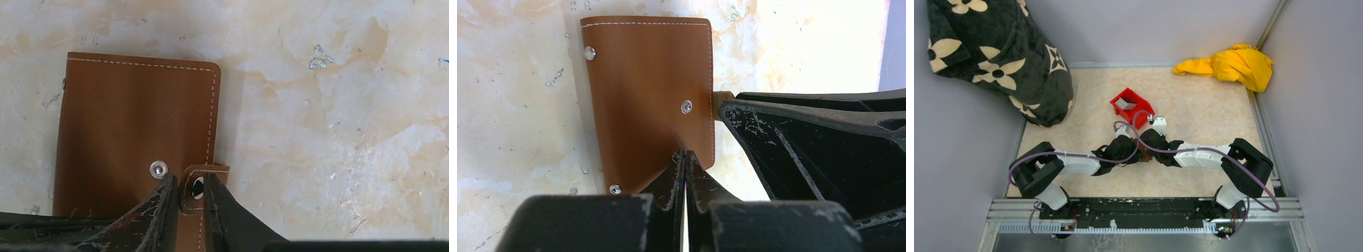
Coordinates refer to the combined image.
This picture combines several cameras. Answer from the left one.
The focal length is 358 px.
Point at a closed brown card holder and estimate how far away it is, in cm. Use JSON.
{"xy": [132, 119], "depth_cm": 17.2}
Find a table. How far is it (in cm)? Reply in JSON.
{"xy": [387, 96], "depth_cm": 16.9}
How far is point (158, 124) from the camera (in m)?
0.171
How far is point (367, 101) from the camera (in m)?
0.170
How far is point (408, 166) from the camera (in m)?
0.169
